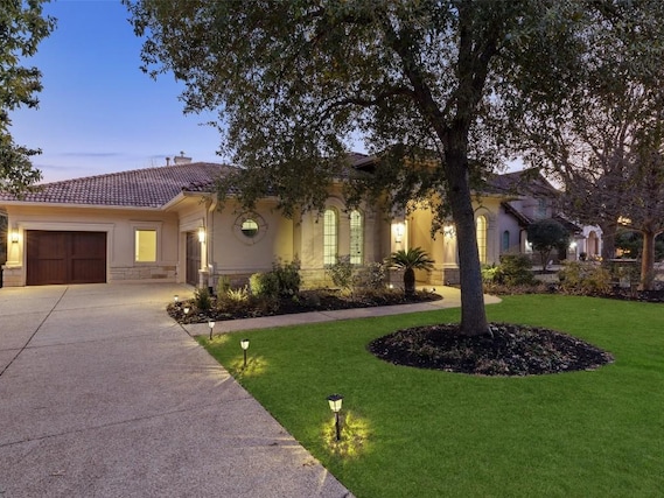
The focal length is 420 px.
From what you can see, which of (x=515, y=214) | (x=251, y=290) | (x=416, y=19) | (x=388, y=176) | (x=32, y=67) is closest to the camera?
(x=416, y=19)

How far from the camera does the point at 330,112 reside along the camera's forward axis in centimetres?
748

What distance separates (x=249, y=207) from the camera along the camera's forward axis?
7.80 metres

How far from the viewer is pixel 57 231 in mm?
16886

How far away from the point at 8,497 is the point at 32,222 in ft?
53.6

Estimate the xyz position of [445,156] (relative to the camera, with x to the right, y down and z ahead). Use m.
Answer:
(1.85, -1.51, 6.83)

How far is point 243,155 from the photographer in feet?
24.5

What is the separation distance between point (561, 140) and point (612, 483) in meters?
5.79

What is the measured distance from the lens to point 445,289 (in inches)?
577

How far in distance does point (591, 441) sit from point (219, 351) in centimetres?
507

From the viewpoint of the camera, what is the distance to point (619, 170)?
12912 millimetres

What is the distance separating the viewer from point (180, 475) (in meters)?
3.14

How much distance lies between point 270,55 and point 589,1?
401 centimetres

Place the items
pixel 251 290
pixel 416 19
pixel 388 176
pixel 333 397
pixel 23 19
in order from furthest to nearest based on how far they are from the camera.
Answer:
pixel 251 290 > pixel 388 176 > pixel 23 19 > pixel 416 19 > pixel 333 397

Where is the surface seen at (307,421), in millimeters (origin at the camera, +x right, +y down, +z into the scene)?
(-231, 1637, 4001)

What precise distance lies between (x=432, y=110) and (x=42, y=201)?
600 inches

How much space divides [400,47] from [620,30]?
2540 mm

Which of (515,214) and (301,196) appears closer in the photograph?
(301,196)

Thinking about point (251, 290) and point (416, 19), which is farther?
point (251, 290)

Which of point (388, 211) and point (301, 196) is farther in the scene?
point (388, 211)

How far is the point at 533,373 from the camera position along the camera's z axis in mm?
5426

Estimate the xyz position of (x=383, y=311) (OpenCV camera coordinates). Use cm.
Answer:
(126, 155, 1031)

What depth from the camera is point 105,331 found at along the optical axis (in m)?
8.19
